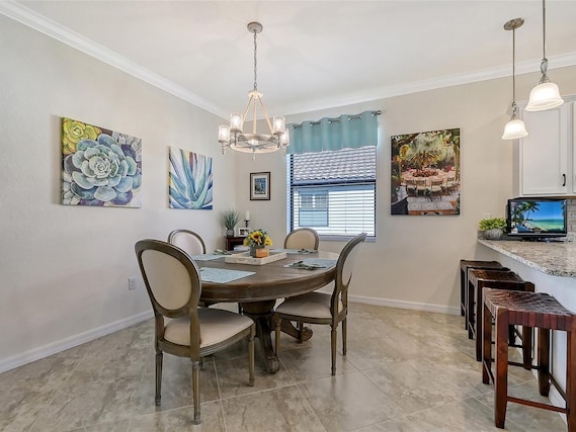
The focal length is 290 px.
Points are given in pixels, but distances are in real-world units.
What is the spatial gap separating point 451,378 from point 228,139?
243 cm

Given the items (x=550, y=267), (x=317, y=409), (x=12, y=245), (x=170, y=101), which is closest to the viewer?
(x=550, y=267)

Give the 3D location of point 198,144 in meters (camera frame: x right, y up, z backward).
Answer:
(-1.19, 0.96, -3.86)

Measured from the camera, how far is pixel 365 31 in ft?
8.11

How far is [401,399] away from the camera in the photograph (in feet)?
5.92

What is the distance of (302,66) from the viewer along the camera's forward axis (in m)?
3.04

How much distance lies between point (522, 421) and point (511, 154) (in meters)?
2.54

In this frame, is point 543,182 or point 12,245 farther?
point 543,182

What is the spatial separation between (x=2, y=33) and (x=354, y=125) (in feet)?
11.1

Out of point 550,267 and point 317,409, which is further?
point 317,409

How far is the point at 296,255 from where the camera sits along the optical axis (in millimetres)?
2738

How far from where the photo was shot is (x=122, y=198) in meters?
2.84

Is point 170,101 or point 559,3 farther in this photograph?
point 170,101

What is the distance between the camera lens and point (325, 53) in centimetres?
279

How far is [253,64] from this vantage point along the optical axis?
2.97m

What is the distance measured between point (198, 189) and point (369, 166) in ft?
7.41

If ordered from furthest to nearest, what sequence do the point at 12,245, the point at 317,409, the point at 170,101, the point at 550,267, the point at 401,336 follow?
1. the point at 170,101
2. the point at 401,336
3. the point at 12,245
4. the point at 317,409
5. the point at 550,267

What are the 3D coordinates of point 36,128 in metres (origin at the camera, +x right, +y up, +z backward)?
(-1.94, 0.67, -2.20)

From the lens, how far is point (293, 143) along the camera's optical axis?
412 cm

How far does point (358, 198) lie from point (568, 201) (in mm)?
2022

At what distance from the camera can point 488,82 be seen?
10.5 feet

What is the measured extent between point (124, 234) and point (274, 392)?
2.10 metres

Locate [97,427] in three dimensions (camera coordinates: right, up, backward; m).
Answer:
(-1.01, -1.12, -1.52)
